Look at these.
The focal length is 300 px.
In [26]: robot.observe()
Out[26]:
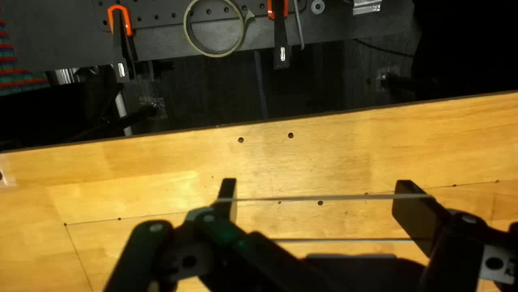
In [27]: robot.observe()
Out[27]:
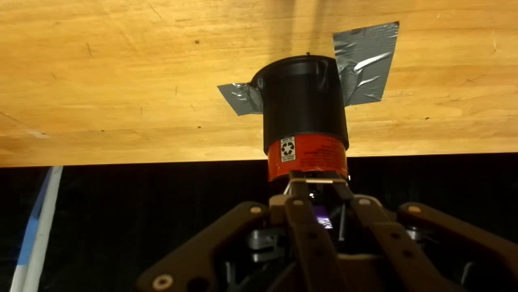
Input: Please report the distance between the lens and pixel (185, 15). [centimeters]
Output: 20.6
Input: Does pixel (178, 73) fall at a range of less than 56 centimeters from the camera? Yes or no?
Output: Yes
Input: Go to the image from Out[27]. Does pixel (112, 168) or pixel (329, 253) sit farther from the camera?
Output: pixel (112, 168)
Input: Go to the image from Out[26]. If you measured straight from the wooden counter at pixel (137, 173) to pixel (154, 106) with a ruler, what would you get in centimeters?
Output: 89.8
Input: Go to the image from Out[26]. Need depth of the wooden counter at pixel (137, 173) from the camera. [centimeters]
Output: 49.6
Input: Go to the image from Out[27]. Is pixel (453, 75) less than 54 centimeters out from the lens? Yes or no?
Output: Yes
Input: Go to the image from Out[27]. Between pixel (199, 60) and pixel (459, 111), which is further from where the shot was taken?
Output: pixel (459, 111)
